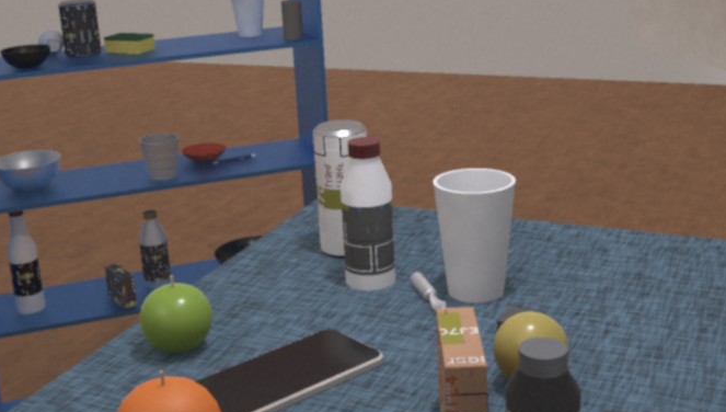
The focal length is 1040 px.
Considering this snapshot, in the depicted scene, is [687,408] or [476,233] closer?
[687,408]

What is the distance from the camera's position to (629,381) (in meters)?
0.80

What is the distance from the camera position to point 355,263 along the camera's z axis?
98.1 centimetres

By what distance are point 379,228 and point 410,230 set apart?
0.551 feet

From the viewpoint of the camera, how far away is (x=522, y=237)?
109.7 centimetres

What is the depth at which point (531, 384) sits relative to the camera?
0.65 m

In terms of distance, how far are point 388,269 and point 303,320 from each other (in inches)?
4.11

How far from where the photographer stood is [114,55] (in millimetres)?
2116

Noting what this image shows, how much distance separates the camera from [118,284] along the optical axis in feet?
7.24

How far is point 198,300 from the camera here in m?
0.87

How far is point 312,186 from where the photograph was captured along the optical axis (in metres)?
2.40

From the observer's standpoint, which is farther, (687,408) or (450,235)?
(450,235)

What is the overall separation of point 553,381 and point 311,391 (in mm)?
222

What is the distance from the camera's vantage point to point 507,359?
777 mm

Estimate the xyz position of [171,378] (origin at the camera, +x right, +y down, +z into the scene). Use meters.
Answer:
(-0.129, 0.116, 0.700)

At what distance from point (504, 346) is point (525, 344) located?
0.12m

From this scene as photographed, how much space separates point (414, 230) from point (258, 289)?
211 millimetres

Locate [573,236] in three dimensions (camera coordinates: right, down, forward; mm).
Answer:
(219, 31, 1093)

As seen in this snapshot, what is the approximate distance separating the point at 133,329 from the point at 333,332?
7.31 inches

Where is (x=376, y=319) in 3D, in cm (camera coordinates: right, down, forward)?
(1.2, 10.0, 92.5)
